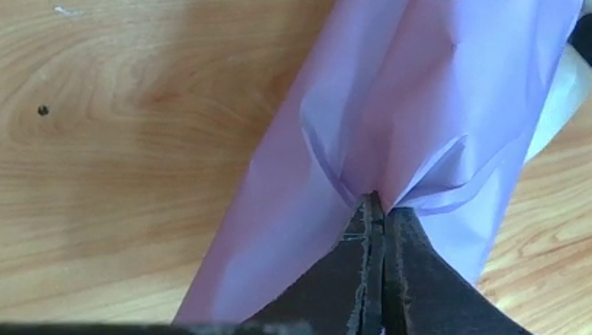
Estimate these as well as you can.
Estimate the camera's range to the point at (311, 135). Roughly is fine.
About 15 centimetres.
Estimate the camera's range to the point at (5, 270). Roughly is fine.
About 19 centimetres.
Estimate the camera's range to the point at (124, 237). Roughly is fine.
About 20 centimetres.
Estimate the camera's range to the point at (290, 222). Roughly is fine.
About 15 centimetres.
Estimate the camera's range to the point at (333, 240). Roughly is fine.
About 15 centimetres.
